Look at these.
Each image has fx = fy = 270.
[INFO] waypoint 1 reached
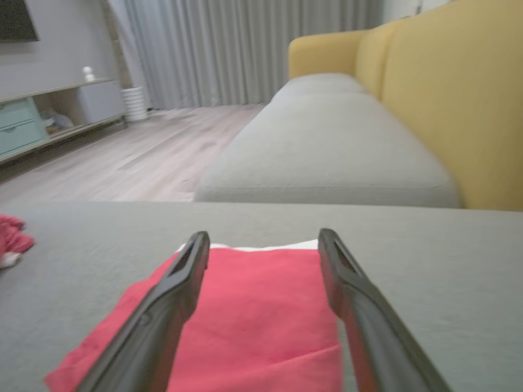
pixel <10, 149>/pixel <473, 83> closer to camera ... Pixel <473, 83>
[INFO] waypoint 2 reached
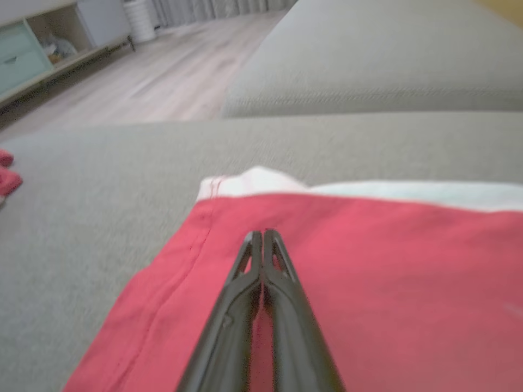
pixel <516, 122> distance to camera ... 8.6 inches
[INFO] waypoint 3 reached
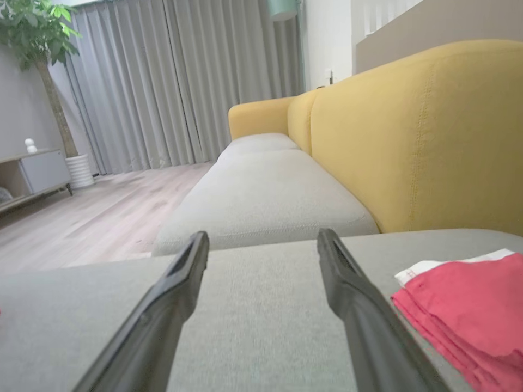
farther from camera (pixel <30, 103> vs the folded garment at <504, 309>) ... Pixel <30, 103>
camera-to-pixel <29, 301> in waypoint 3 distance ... 14.7 inches
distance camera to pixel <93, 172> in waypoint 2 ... 10.1 inches
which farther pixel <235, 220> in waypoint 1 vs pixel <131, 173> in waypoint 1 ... Pixel <131, 173> in waypoint 1
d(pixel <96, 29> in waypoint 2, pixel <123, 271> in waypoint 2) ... 108.3 inches
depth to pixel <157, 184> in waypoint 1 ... 58.3 inches
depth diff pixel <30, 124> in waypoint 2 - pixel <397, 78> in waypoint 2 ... 47.8 inches
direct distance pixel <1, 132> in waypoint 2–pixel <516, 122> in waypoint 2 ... 90.0 inches
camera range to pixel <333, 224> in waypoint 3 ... 24.6 inches
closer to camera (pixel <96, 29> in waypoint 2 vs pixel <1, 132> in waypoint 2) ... Pixel <1, 132> in waypoint 2
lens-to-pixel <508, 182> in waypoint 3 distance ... 20.6 inches
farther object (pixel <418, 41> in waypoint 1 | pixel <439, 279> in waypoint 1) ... Pixel <418, 41> in waypoint 1
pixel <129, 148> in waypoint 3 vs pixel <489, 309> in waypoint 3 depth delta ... 135.7 inches
